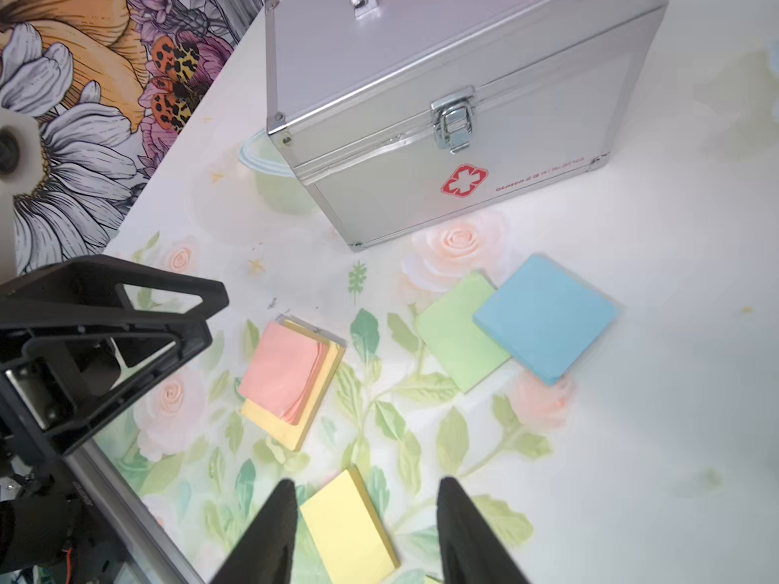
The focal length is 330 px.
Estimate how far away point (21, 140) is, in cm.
15.5
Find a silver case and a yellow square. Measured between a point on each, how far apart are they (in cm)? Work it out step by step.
Silver case: at (548, 53), depth ≈ 21.5 cm
Yellow square: at (343, 523), depth ≈ 28.6 cm
Gap in the image plane ≈ 35.5 cm
Depth gap = 28.6 - 21.5 = 7.1 cm
Total distance = sqrt(gap in the image plane^2 + depth gap^2) = sqrt(35.5^2 + 7.1^2) = 36.2 cm
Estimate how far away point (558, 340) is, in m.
0.26
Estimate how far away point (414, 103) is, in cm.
23.3
